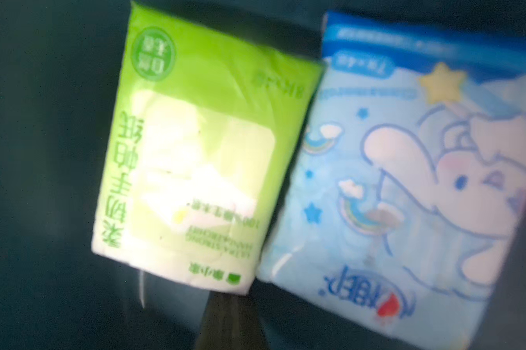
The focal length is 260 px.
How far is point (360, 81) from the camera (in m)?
0.069
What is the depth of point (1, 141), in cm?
6.3
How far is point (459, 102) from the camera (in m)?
0.066
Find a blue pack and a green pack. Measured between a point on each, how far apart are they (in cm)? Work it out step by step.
Blue pack: at (432, 115), depth ≈ 6.7 cm
Green pack: at (213, 97), depth ≈ 6.8 cm
Difference in the image plane ≈ 5.6 cm
Depth difference = 6.8 - 6.7 = 0.1 cm
Total distance = √(difference in the image plane² + depth difference²) = √(5.6² + 0.1²) = 5.6 cm
